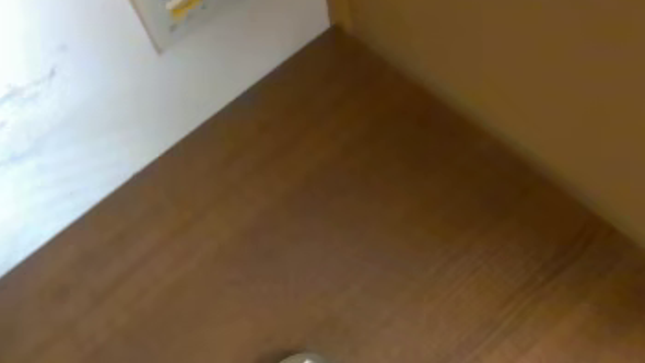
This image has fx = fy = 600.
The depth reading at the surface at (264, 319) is 594 millimetres.
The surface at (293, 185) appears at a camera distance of 674 millimetres.
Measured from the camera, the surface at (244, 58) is 710 millimetres away.
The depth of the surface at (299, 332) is 584 millimetres.
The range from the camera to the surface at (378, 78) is 741 millimetres.
